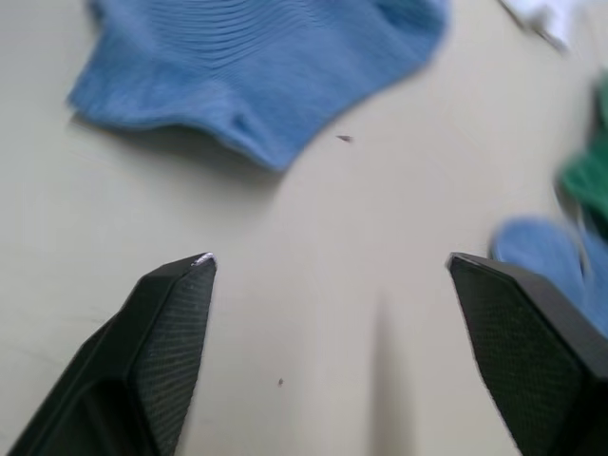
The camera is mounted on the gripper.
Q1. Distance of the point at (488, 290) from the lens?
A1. 0.081 m

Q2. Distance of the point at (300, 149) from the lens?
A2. 0.148 m

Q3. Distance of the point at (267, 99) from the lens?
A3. 0.150 m

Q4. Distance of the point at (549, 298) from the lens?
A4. 0.068 m

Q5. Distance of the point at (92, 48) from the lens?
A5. 0.133 m

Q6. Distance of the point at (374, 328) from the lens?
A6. 0.139 m

